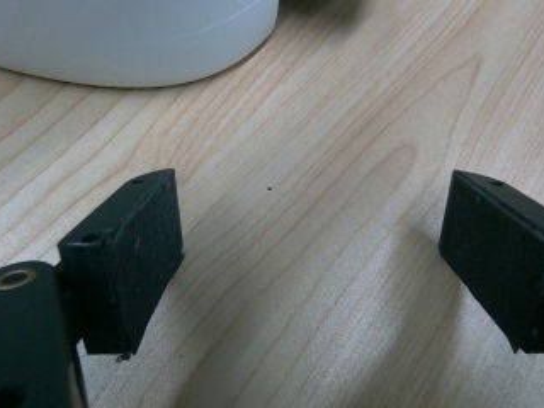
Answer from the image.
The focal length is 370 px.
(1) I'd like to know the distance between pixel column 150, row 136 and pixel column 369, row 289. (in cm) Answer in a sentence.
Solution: The distance separating pixel column 150, row 136 and pixel column 369, row 289 is roughly 8.2 centimeters.
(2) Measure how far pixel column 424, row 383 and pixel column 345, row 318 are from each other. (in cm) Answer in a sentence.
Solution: Measured in 3D, the distance from pixel column 424, row 383 to pixel column 345, row 318 is 2.4 centimeters.
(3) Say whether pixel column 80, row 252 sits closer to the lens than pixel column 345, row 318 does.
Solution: yes
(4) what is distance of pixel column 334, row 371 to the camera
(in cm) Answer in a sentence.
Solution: The range from the camera to pixel column 334, row 371 is 9.0 centimeters.
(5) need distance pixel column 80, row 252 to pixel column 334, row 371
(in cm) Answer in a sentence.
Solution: In the real scene, pixel column 80, row 252 and pixel column 334, row 371 are separated by 6.4 centimeters, point to point.
